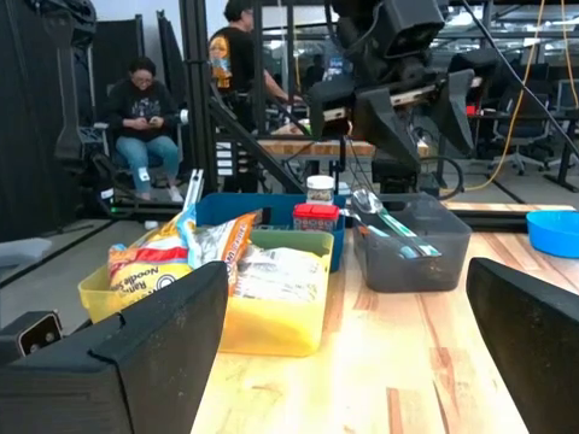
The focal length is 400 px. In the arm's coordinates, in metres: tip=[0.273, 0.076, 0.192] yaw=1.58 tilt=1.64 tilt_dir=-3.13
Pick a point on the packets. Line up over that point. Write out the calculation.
Packets: pixel (167, 261)
Spot straight below the gripper: below the image
Offset right in the image ≈ -0.164 m
Offset up in the image ≈ 0.252 m
Image right, in the arm's axes = (cos(yaw), sin(yaw)) = (cos(1.58), sin(1.58)) = (-0.009, 1.000)
Image up, in the arm's axes = (-sin(yaw), cos(yaw)) = (-1.000, -0.009)
Move = offset right · image right + offset up · image up = -0.164 · (-0.009, 1.000) + 0.252 · (-1.000, -0.009) = (-0.251, -0.166) m
Target = tip + move = (0.273, 0.076) + (-0.251, -0.166) = (0.022, -0.090) m
Length of the move = √((-0.251)² + (-0.166)²) = 0.301 m
Lined up to begin with (within 0.02 m)? 0.301 ≥ 0.02, so no
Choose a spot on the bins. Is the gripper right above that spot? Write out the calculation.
Bins: pixel (287, 323)
Spot straight below the gripper: below the image
Offset right in the image ≈ -0.048 m
Offset up in the image ≈ 0.223 m
Image right, in the arm's axes = (cos(yaw), sin(yaw)) = (cos(1.58), sin(1.58)) = (-0.009, 1.000)
Image up, in the arm's axes = (-sin(yaw), cos(yaw)) = (-1.000, -0.009)
Move = offset right · image right + offset up · image up = -0.048 · (-0.009, 1.000) + 0.223 · (-1.000, -0.009) = (-0.223, -0.050) m
Target = tip + move = (0.273, 0.076) + (-0.223, -0.050) = (0.050, 0.026) m
Length of the move = √((-0.223)² + (-0.050)²) = 0.229 m
Lined up (within 0.02 m)? 0.229 ≥ 0.02, so no
